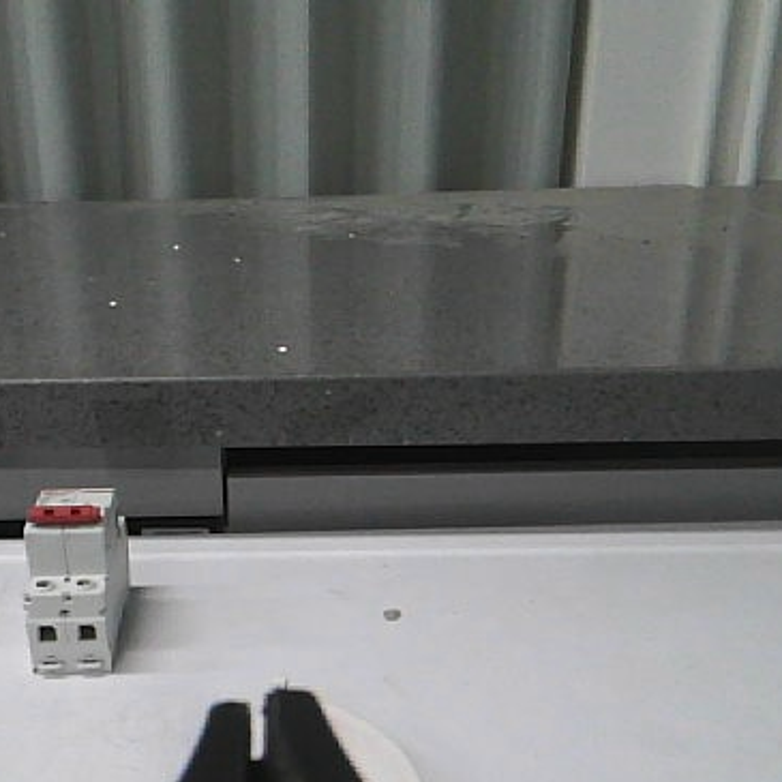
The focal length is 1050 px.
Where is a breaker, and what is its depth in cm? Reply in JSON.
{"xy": [76, 585], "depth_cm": 45.9}
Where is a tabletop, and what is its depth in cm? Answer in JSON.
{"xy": [693, 710], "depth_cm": 44.0}
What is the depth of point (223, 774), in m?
0.094
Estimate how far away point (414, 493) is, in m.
0.594
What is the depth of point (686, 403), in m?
0.548
